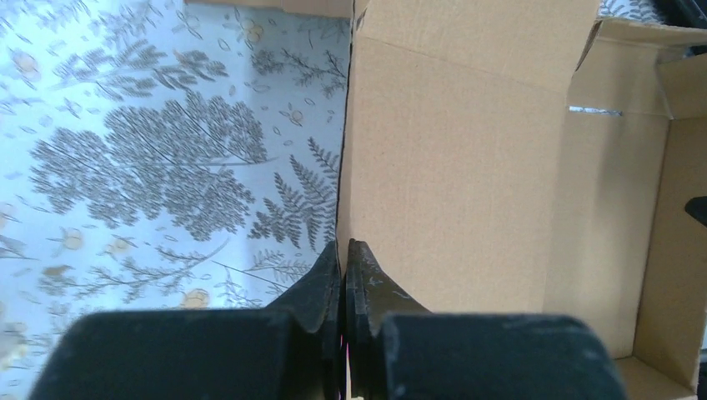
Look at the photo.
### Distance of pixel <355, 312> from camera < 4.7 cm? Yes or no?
No.

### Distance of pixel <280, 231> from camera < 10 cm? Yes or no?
No.

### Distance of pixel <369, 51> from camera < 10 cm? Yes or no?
No.

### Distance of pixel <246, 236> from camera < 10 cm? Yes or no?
No.

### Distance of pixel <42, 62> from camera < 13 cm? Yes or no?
No.

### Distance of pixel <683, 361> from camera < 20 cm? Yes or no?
No.

